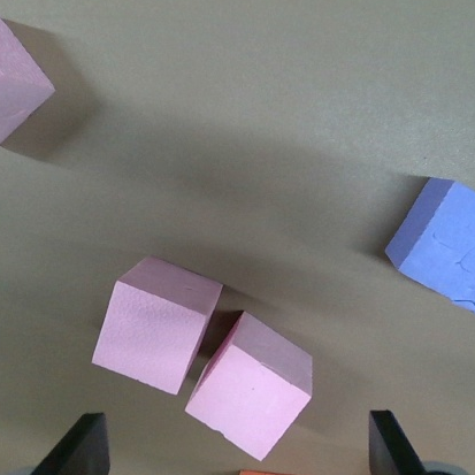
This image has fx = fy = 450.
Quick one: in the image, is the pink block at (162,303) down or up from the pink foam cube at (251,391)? up
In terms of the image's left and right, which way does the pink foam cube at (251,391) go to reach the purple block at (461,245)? right
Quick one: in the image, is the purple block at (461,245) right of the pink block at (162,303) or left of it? right
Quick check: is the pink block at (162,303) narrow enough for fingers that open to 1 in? No
